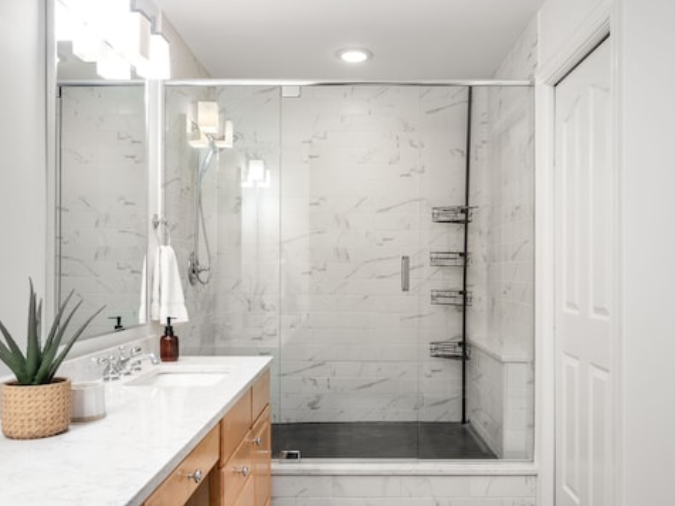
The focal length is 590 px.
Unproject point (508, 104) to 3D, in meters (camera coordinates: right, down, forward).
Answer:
(0.91, -0.79, 3.11)

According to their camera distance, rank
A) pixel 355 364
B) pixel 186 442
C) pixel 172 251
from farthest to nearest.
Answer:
pixel 355 364 > pixel 172 251 > pixel 186 442

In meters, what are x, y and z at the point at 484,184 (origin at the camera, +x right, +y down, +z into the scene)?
(0.82, -0.38, 3.26)

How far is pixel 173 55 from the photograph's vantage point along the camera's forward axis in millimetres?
3173

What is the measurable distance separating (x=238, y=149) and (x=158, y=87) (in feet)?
1.61

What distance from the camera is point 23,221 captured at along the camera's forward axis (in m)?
1.75

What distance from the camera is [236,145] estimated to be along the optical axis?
3101mm

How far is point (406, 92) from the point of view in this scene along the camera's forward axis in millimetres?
3133

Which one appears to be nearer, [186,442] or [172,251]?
[186,442]

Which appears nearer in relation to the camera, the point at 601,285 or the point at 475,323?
the point at 601,285

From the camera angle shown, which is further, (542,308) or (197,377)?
(542,308)

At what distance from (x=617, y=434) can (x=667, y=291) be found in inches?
23.2

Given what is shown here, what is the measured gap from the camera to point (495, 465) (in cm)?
288

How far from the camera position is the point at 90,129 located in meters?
2.16

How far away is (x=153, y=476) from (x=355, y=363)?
2.19 m

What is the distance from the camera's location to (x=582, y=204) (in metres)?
2.46

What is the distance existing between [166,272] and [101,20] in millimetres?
1046

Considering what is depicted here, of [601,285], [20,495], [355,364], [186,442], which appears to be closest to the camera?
[20,495]

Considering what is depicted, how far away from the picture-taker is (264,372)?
256cm

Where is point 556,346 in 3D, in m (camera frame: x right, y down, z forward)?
(1.05, 0.45, 2.77)

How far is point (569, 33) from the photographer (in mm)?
2461

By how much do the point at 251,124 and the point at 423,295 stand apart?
4.28ft

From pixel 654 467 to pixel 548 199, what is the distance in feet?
4.79
